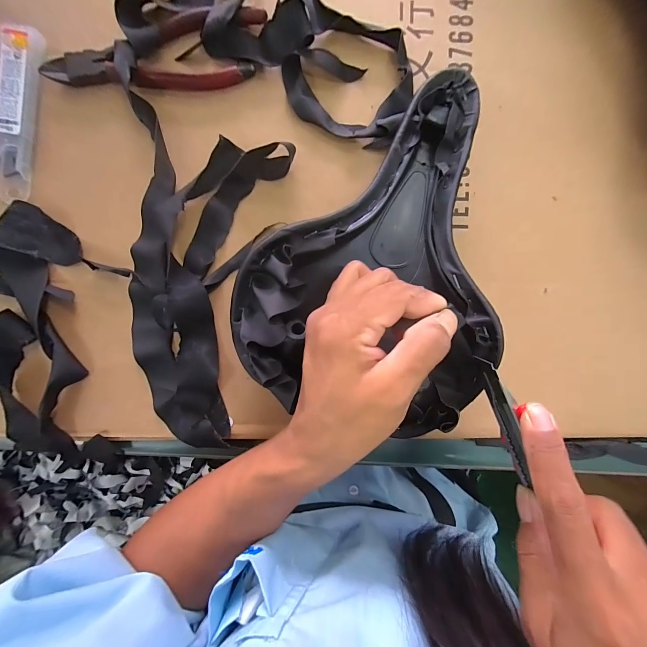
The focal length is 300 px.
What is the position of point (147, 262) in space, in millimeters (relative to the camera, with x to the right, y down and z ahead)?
(-136, -46, 230)

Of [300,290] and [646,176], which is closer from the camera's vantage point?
[300,290]

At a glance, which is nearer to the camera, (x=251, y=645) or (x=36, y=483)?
(x=251, y=645)

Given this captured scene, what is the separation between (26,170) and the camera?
226 mm

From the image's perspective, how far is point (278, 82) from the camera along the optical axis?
9.41 inches

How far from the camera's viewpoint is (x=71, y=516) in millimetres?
842

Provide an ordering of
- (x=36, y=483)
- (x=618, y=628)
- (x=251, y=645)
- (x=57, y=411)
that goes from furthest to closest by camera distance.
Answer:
1. (x=36, y=483)
2. (x=57, y=411)
3. (x=251, y=645)
4. (x=618, y=628)

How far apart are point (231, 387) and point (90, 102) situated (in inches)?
9.74

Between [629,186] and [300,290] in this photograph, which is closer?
[300,290]

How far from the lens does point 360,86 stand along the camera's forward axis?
0.796 ft

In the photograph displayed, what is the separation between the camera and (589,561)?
0.12 metres

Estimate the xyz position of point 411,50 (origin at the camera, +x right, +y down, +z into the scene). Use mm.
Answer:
(70, -217, 244)

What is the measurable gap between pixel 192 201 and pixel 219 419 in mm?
171

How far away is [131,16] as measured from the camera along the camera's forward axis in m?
0.22

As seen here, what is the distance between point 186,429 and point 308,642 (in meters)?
0.15

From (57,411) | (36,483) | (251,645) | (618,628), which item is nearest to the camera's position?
(618,628)

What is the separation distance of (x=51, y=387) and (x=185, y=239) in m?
0.15

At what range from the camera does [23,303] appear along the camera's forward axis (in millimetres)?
222

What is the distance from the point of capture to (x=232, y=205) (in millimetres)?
237

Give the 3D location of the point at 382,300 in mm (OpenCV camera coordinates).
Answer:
(29, -11, 145)

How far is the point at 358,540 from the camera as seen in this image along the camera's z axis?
21.6cm

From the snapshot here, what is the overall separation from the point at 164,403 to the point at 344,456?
0.513 feet

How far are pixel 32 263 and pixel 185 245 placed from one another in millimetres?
117
